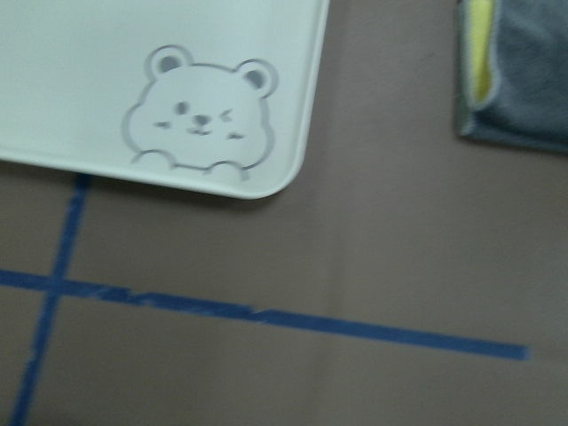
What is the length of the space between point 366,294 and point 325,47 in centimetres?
18.9

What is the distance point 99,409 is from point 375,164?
25.5 cm

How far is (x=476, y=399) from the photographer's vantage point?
11.33 inches

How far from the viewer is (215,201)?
0.297 meters

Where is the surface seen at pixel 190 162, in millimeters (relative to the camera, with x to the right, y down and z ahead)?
(-69, -36, 299)

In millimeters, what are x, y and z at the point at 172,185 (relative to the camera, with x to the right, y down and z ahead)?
(-80, -18, 292)

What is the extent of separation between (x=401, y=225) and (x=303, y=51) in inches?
6.01

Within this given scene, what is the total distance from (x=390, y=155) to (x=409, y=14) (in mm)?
118

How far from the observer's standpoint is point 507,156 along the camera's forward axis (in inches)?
12.43

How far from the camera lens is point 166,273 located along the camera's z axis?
11.33 inches

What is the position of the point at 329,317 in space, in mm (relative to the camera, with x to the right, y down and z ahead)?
(31, 74, 289)

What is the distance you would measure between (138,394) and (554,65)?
1.277ft

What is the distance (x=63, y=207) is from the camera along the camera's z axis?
0.949ft

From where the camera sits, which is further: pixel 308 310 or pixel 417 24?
pixel 417 24

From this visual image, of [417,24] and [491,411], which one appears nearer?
[491,411]

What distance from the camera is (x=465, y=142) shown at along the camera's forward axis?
0.315 metres

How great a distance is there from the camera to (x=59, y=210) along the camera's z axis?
28.8cm

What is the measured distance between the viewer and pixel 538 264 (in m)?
0.303

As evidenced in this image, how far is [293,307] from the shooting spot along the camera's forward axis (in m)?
0.289

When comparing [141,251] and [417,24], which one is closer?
[141,251]

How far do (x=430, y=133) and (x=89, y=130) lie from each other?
254 millimetres
